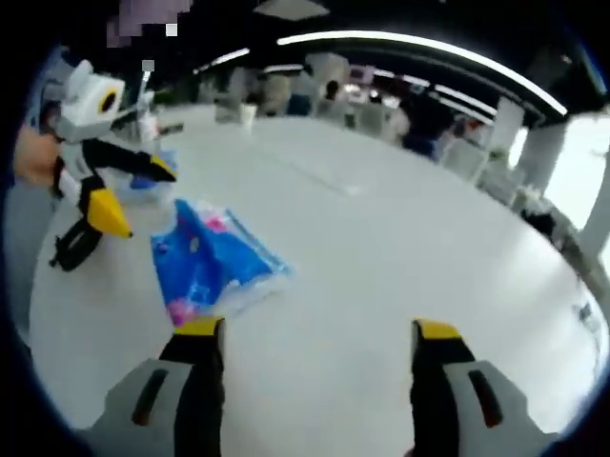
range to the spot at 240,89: 3.7 meters.
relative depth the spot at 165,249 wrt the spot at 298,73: -2.7 meters.
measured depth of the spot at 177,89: 2.8 meters.
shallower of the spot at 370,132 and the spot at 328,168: The spot at 328,168.
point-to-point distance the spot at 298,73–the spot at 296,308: 4.0 meters.
